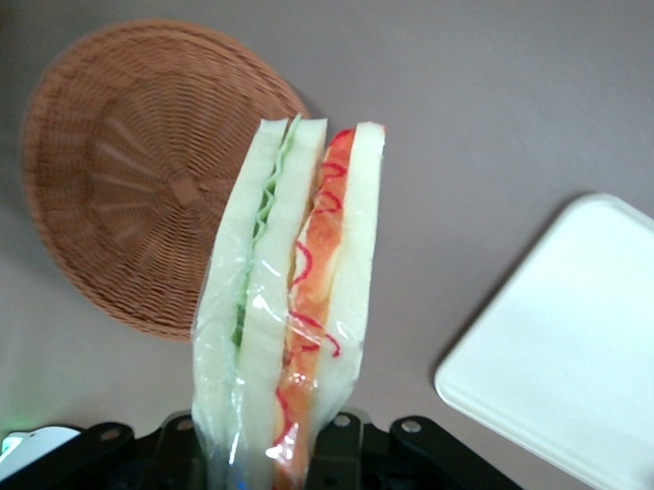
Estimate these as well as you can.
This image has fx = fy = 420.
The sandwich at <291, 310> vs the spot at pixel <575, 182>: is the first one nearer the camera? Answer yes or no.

Yes

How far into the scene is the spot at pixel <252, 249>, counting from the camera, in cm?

Somewhere near 13.1 cm.

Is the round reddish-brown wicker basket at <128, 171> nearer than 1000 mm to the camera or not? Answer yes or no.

Yes

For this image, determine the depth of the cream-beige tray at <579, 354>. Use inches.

About 16.9 in from the camera.

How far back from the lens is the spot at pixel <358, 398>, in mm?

Looks like 480 mm.

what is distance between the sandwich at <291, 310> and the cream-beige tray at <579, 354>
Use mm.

Around 423 mm.

